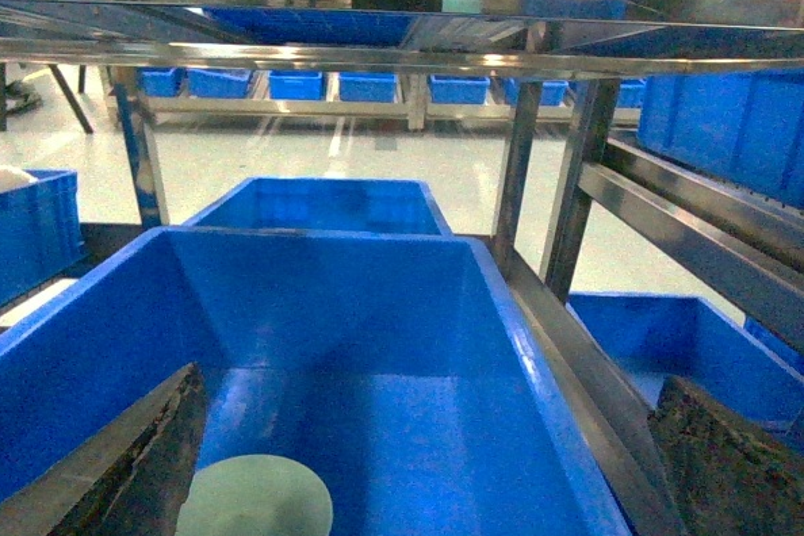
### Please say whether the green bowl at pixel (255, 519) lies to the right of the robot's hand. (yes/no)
No.

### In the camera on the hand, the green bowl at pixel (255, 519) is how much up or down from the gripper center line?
Down 0.323 metres.

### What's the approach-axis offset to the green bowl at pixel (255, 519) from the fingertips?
0.190 metres.

